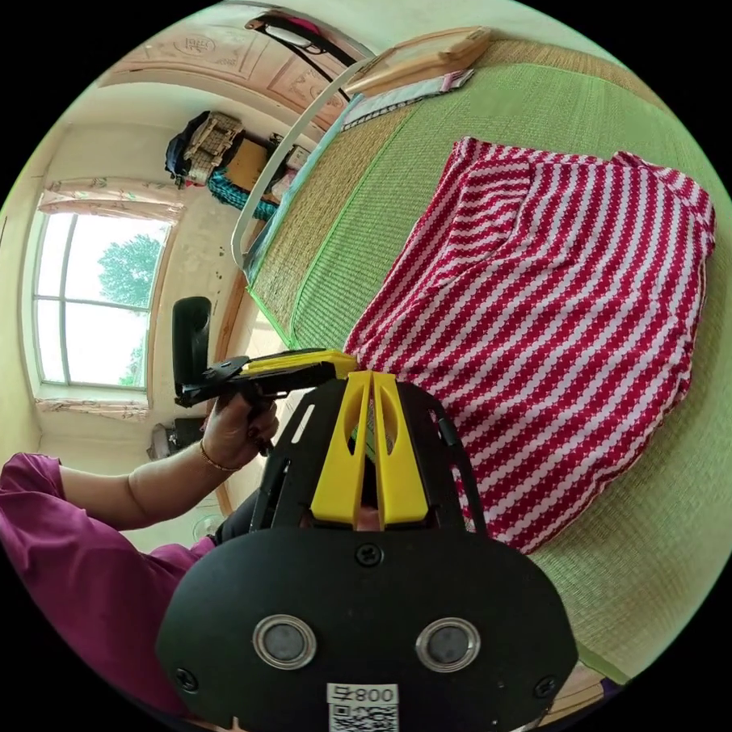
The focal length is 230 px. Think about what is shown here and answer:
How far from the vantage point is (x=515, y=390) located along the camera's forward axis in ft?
0.470

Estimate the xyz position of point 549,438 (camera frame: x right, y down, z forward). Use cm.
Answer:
(12.2, 4.6, 11.6)

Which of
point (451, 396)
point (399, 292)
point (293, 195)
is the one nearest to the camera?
point (451, 396)

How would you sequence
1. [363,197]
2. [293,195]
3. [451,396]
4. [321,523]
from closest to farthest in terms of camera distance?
1. [321,523]
2. [451,396]
3. [363,197]
4. [293,195]

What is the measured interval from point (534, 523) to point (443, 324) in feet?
0.563

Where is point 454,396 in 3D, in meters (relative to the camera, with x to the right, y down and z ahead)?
(0.070, 0.023, 0.171)

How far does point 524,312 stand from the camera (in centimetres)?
14.6

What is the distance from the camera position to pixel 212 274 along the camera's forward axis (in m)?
2.251

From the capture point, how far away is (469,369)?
16.9 cm

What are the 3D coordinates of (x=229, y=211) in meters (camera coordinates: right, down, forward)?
(-1.501, -1.728, 1.932)

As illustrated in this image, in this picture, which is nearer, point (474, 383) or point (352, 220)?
point (474, 383)

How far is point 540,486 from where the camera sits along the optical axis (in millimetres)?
110

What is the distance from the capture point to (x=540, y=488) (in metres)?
0.109

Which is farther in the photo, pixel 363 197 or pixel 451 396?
pixel 363 197

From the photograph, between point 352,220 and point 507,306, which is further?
point 352,220

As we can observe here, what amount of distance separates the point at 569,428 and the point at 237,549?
0.180 metres

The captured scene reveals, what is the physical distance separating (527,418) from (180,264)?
3.090 m

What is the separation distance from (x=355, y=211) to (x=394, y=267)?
17.0cm

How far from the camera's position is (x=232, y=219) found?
2.013 metres

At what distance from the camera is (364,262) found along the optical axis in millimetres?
291

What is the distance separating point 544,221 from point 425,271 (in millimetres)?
129

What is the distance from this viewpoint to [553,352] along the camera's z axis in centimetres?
12.7

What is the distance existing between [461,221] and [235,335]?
3080mm
